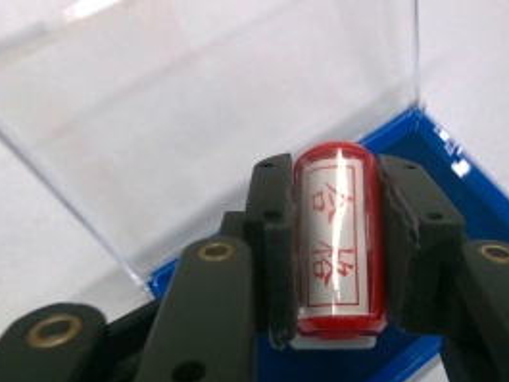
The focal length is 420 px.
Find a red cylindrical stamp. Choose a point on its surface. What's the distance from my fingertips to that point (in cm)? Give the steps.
Where the fingertips would meet: pixel (324, 212), depth ≈ 10.8 cm
Red cylindrical stamp: pixel (337, 229), depth ≈ 10.2 cm
Forward = object depth - fingertip depth = 10.2 - 10.8 = -0.6 cm
Right of the fingertips ≈ 0.3 cm
Down from the fingertips ≈ 0.4 cm
Total distance = sqrt(forward^2 + right^2 + down^2) = sqrt((-0.6)^2 + 0.3^2 + 0.4^2) = 0.8 cm
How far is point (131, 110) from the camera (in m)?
0.199
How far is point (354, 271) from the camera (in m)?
0.100
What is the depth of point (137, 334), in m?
0.076
